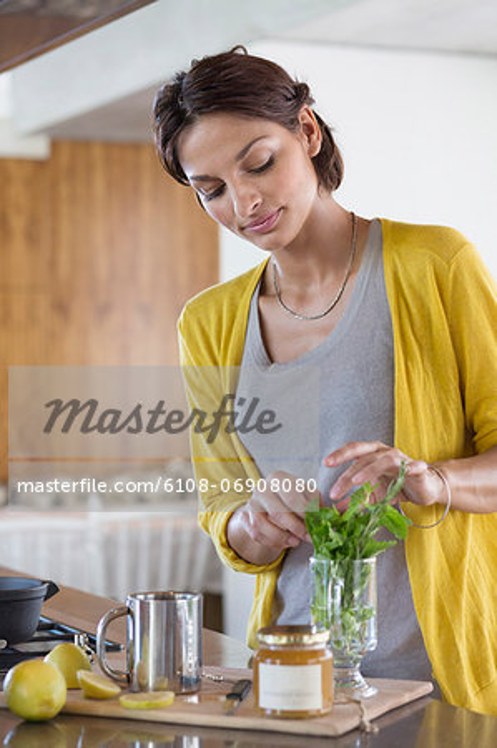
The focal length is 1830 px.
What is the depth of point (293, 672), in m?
1.81
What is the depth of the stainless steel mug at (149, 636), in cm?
192.6
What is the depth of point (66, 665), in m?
2.00
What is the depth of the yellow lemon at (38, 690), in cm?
186.9
